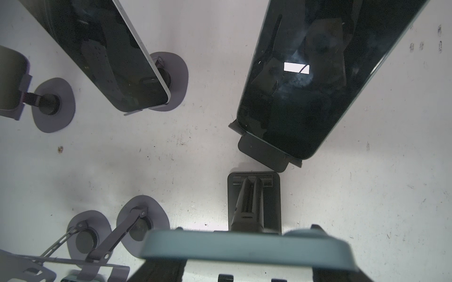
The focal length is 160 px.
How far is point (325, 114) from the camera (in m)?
0.112
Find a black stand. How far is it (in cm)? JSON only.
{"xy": [253, 147], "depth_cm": 21.2}
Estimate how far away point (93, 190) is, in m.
0.244
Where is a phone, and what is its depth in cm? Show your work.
Pixel: (325, 42)
Edge pixels: (266, 13), (364, 86)
Apparent size = sqrt((364 - 266)^2 + (86 - 13)^2) = 122 px
Real size: about 7.2 cm
Depth = focal length * real size / apparent size = 160 * 7.2 / 122 = 9.4 cm
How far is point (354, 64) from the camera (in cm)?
9.3
